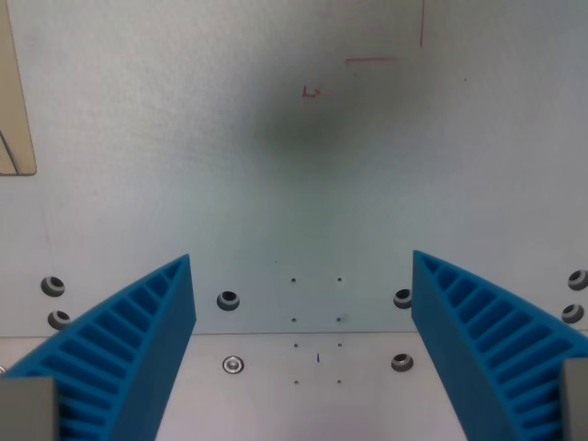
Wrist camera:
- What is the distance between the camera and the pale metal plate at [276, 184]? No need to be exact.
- 41 cm
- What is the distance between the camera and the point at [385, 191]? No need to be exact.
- 41 cm
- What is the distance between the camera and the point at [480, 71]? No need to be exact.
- 37 cm
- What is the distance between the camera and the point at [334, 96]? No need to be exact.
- 38 cm
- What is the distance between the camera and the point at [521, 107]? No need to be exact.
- 39 cm
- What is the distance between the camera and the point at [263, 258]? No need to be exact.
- 43 cm
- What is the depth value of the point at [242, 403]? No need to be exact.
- 49 cm
